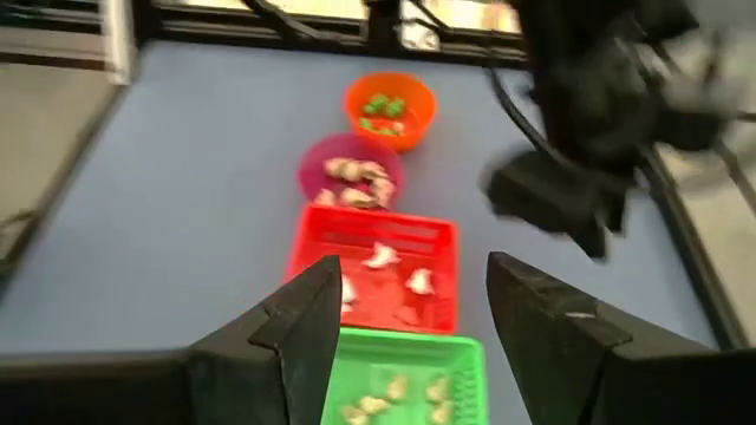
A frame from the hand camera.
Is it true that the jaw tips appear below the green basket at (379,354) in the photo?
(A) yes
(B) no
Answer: B
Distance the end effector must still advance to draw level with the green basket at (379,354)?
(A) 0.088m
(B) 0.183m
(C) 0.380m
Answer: B
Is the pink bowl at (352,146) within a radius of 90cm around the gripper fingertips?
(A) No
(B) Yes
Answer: B
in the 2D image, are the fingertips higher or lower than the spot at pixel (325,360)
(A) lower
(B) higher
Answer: B
